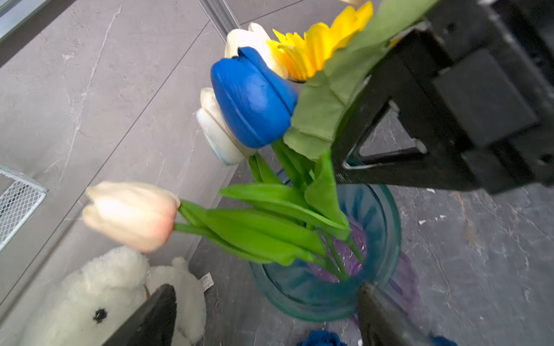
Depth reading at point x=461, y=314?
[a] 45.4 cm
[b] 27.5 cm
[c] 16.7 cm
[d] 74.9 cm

b

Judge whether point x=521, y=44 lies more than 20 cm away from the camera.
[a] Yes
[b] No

b

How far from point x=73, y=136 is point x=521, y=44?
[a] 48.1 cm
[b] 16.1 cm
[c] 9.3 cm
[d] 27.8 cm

a

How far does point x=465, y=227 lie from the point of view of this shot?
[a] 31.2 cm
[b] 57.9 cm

a

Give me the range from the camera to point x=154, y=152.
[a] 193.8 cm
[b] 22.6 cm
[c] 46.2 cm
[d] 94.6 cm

c

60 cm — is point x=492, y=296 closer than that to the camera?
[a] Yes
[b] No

a

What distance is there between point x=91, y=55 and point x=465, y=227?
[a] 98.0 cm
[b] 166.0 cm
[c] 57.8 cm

c

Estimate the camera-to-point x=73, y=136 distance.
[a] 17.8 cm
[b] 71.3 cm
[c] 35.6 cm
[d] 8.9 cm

c

